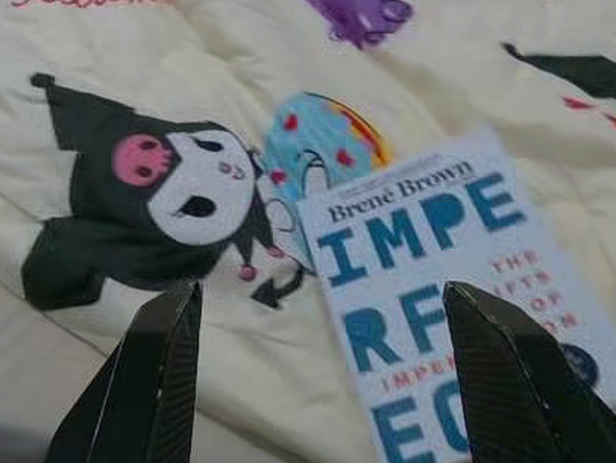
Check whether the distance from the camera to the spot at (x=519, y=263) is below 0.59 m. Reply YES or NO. YES
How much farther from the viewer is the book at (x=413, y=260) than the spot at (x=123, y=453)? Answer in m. Around 0.325 m
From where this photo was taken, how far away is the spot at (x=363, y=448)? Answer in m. Around 0.350 m
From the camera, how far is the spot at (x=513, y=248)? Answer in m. Around 0.383 m
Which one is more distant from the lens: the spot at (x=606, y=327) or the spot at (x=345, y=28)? The spot at (x=345, y=28)
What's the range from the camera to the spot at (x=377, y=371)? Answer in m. Around 0.362 m
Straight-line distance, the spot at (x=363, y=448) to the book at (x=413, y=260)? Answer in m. Around 0.117 m
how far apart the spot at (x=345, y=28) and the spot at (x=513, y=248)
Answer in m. Around 0.240 m
